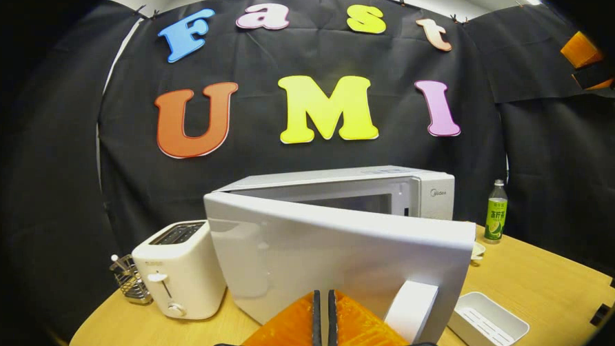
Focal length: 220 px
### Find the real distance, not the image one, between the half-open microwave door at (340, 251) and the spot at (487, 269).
About 0.446 m.

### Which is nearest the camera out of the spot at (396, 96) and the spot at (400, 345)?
The spot at (400, 345).

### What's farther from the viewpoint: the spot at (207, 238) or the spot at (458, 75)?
The spot at (458, 75).

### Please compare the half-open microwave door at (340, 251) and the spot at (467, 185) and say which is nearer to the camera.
The half-open microwave door at (340, 251).

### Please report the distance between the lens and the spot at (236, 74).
About 0.681 m.

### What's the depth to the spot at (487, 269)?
About 0.314 m.

